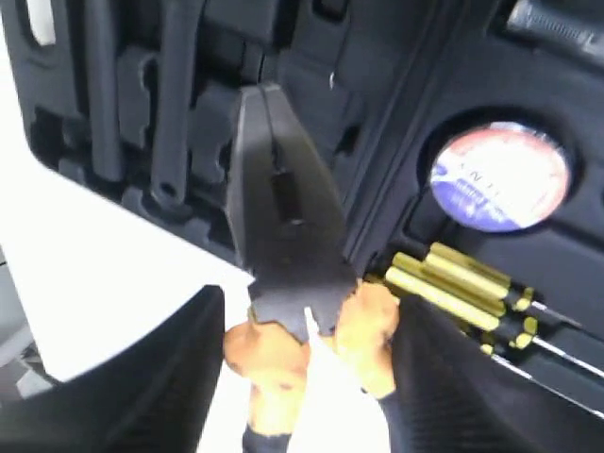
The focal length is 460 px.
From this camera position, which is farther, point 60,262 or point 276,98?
point 60,262

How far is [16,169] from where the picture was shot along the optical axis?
1.244 ft

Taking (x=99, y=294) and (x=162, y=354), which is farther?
(x=99, y=294)

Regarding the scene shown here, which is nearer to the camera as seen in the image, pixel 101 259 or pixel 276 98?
pixel 276 98

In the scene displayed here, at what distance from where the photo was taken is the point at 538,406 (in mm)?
70

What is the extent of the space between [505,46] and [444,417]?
12.9 centimetres

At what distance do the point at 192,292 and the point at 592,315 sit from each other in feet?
0.899

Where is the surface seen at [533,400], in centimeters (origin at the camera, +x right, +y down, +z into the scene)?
(3.6, 3.0, 7.2)

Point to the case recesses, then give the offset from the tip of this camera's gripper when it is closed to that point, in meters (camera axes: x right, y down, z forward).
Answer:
(113, 113), offset (-0.105, -0.086, 0.138)

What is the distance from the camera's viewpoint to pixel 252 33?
0.195 metres

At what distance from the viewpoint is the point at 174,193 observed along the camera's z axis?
280 mm

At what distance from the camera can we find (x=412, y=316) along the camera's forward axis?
105 mm

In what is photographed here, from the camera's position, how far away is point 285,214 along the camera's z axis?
0.114 metres

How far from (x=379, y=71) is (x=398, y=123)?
0.023 m

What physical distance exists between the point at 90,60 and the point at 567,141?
225 mm

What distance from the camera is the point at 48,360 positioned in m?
0.593

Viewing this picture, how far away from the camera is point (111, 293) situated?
16.89 inches

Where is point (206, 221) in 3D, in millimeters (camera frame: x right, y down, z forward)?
(-58, 8, 284)
